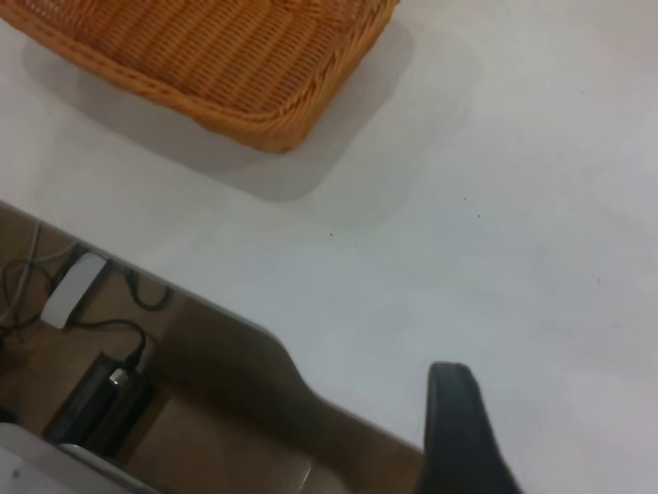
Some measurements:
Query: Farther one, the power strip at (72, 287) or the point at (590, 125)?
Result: power strip at (72, 287)
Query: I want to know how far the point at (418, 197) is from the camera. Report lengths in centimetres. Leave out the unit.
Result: 46
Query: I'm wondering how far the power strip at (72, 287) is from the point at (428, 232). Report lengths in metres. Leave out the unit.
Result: 0.97
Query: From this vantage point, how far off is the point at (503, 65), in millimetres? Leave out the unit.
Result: 504
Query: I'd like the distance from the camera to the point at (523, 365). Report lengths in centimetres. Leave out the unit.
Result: 41
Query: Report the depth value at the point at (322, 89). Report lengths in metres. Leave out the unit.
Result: 0.39
